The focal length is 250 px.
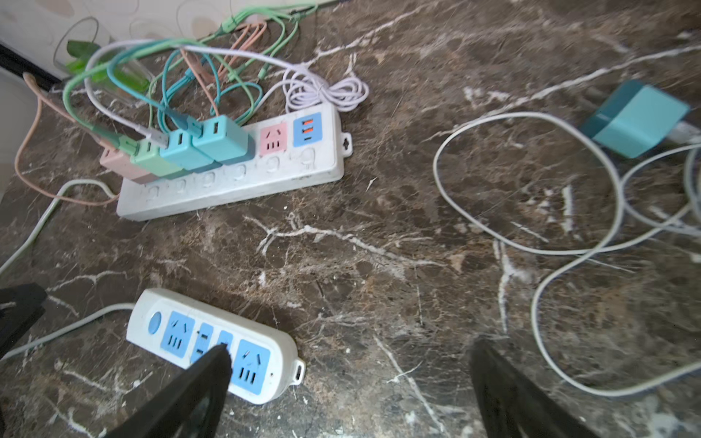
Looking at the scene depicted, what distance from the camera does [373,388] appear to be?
0.21 meters

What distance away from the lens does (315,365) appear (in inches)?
8.96

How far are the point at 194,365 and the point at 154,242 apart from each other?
32.1 centimetres

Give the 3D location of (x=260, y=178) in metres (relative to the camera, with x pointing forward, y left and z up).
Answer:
(0.266, 0.096, 0.040)

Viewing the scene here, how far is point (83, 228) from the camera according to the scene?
37.0cm

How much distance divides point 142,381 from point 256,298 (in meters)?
0.16

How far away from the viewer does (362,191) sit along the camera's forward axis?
262 millimetres

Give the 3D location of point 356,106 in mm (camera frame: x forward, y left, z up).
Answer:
(281, -8, 119)

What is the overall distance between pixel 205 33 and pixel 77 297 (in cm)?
44.4

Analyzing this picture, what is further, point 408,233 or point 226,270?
point 226,270

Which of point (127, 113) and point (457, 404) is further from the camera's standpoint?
point (127, 113)

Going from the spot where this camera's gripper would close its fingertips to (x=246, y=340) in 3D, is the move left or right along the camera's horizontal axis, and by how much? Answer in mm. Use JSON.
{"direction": "left", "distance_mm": 93}

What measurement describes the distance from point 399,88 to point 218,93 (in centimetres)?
25.7

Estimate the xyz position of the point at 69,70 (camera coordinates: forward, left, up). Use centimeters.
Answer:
(34.7, 39.7, 19.4)

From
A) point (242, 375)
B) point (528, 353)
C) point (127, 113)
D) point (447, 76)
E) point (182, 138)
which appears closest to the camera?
point (528, 353)

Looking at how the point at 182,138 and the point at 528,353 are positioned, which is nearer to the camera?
the point at 528,353

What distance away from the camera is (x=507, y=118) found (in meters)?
0.24

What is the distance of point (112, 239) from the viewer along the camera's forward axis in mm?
346

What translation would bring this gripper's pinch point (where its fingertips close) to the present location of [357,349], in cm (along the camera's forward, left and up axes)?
(12.6, -0.7, -6.1)

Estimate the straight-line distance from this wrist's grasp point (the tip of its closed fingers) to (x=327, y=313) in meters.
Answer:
0.15

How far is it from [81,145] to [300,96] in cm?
42.9

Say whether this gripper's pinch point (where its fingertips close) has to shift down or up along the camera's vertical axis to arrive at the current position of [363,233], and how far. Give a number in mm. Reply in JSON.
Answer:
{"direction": "up", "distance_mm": 36}

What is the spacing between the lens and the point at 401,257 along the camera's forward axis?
0.23 m

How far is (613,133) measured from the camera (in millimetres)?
197

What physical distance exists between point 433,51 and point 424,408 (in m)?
0.34

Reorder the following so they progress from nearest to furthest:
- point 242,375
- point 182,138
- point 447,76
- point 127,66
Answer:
1. point 242,375
2. point 182,138
3. point 447,76
4. point 127,66

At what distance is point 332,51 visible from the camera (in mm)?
329
